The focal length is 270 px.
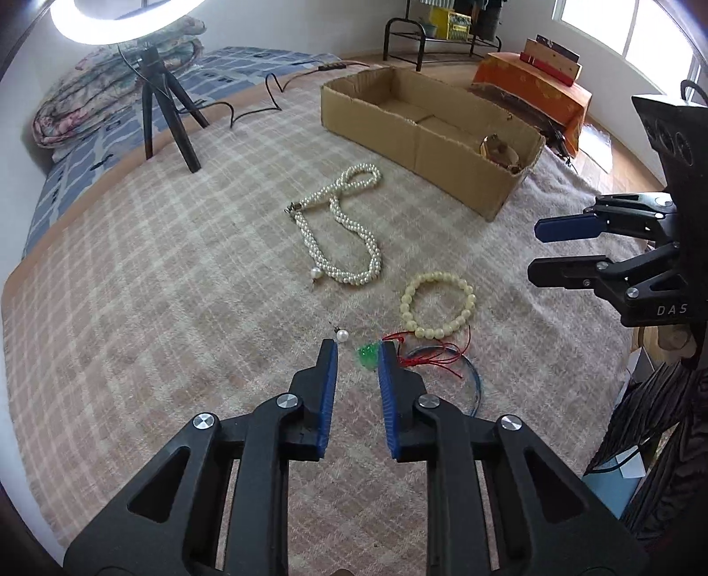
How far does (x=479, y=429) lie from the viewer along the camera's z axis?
0.221 feet

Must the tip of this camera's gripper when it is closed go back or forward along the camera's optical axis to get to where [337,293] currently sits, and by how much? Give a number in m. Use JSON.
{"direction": "forward", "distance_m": 0.078}

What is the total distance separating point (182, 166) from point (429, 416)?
0.402 m

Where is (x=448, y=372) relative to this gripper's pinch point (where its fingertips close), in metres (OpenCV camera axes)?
(0.067, 0.032, 0.050)

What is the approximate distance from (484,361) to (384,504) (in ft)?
0.414

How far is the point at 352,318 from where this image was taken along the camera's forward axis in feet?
0.652

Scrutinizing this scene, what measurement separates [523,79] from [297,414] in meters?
1.829

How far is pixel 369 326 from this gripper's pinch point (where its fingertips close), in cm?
6.7

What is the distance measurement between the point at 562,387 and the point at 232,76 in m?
0.952

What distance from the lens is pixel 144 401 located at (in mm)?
153

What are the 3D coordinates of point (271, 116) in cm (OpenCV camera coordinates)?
(-13.1, -25.5, 36.0)

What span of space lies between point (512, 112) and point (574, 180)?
1298 mm

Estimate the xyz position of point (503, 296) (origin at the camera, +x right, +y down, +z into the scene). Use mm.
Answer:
(129, 15, 212)

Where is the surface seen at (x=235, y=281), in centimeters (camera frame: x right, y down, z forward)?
(-9.9, 0.1, 21.1)

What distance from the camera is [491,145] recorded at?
11.55 inches

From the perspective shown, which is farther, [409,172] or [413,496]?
[409,172]

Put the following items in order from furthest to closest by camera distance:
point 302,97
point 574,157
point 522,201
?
point 574,157 > point 302,97 > point 522,201

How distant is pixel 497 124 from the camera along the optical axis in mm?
306

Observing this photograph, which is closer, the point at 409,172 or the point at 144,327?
the point at 144,327

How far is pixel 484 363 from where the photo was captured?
184 mm

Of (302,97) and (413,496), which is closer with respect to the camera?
(413,496)

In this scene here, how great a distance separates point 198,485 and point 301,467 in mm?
127

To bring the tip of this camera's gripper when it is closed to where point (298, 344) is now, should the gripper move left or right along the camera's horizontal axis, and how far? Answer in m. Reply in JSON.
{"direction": "left", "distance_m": 0.040}

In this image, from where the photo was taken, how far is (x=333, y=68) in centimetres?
49.2

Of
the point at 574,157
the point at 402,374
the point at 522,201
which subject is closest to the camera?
the point at 402,374

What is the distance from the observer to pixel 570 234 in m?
0.155

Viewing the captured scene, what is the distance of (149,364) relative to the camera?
0.168m
